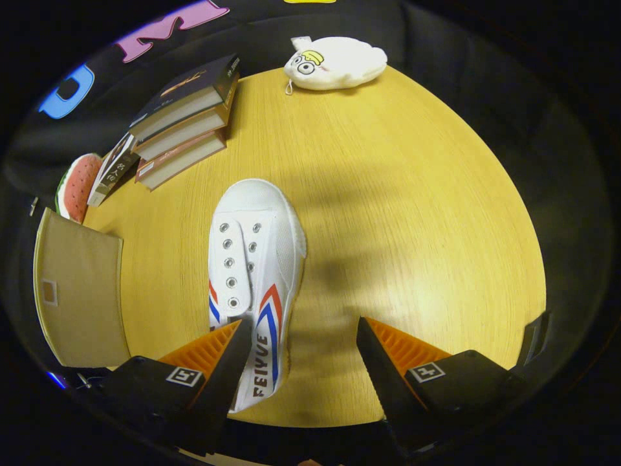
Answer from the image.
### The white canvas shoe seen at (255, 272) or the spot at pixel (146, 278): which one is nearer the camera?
white canvas shoe seen at (255, 272)

